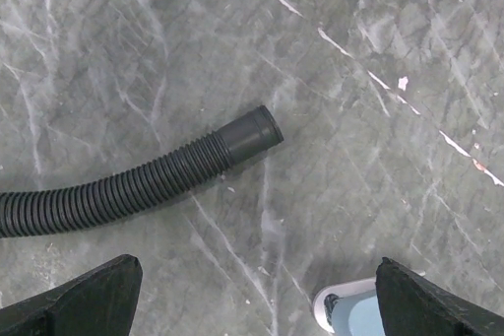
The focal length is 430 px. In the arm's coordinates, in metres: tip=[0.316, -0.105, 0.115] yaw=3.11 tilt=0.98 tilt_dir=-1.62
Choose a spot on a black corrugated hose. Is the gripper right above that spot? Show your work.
Black corrugated hose: at (43, 212)
Going straight down, the gripper lands at: (258, 259)
Offset right in the image: about -0.116 m
Offset up in the image: about 0.023 m
Image right, in the arm's axes = (cos(yaw), sin(yaw)) = (cos(3.11), sin(3.11)) = (-1.000, 0.032)
Image up, in the arm's axes = (-sin(yaw), cos(yaw)) = (-0.032, -1.000)
Move = offset right * image right + offset up * image up = -0.116 * (-1.000, 0.032) + 0.023 * (-0.032, -1.000) = (0.115, -0.027) m
Goal = tip + move = (0.316, -0.105) + (0.115, -0.027) = (0.431, -0.132) m
Length of the move = sqrt(0.115^2 + (-0.027)^2) = 0.118 m
Lined up (within 0.02 m)? 0.118 >= 0.02, so no
